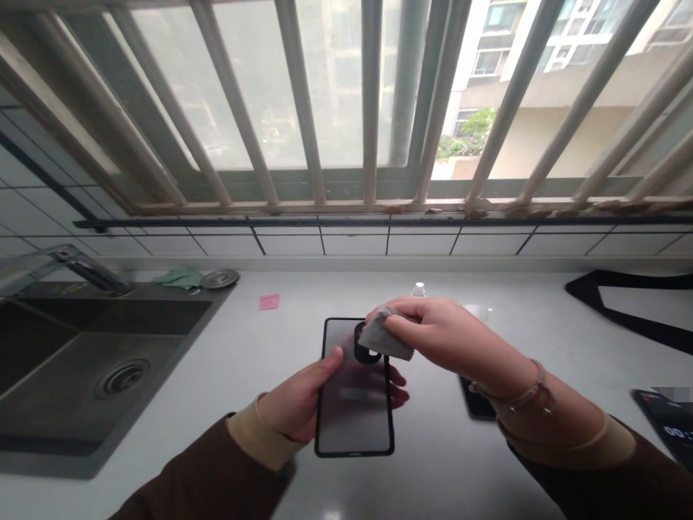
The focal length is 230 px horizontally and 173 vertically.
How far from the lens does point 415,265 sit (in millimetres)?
554

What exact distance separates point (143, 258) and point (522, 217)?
892 millimetres

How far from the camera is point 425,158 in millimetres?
396

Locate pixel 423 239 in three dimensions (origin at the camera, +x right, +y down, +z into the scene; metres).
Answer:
(0.176, -0.061, 0.520)

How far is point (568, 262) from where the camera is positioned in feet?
1.702

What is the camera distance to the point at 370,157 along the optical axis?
397 millimetres

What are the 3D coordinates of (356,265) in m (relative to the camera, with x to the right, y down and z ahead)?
(0.026, 0.019, 0.570)

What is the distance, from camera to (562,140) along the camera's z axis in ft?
1.150

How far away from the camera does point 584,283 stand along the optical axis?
498mm

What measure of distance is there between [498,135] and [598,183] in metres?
0.230

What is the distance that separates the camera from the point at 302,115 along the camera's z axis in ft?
1.173

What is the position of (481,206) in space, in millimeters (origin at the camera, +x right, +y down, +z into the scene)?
(260, -138, 442)

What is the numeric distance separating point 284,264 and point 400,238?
0.297 meters

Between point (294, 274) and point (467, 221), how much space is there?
0.430 meters

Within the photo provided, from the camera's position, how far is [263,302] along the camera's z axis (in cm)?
50.5

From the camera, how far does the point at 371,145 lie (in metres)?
0.382

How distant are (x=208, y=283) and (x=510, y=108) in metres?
0.714

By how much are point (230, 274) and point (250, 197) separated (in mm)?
261
